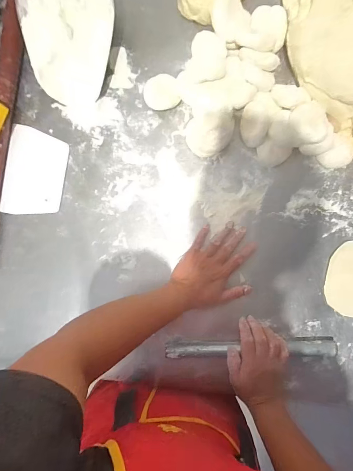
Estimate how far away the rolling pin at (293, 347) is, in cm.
48.5
